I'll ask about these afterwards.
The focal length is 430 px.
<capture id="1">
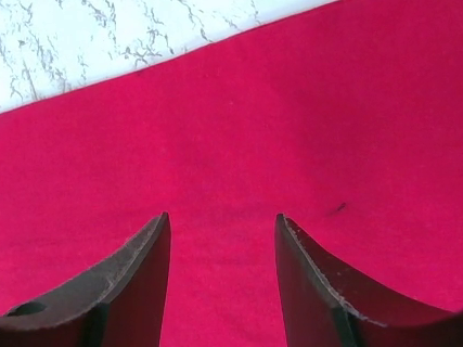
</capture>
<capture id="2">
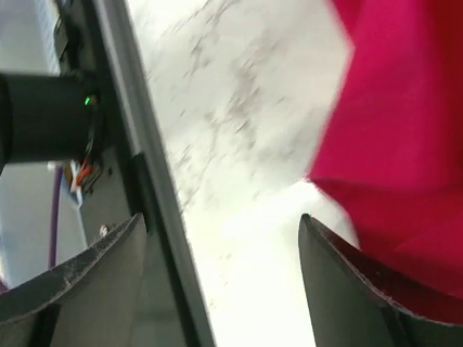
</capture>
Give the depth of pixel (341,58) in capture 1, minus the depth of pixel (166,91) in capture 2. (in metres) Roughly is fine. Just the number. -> -0.04
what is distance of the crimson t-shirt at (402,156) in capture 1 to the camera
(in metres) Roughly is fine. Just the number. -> 0.20
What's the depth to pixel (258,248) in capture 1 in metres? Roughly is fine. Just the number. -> 0.23
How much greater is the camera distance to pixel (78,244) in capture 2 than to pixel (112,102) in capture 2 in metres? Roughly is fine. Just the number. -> 0.08
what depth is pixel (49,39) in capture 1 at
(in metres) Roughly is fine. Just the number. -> 0.27
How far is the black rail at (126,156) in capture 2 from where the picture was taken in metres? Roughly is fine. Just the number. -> 0.28
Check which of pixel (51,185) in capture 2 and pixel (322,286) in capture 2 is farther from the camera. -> pixel (51,185) in capture 2
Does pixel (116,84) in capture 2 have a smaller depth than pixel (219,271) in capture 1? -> no
